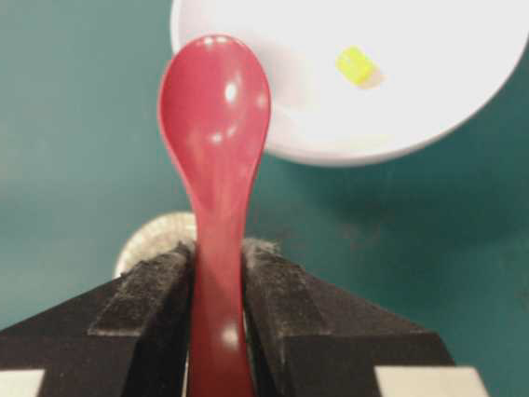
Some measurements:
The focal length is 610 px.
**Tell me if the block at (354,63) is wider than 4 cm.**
No.

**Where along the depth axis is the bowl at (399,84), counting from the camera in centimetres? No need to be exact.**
30 cm.

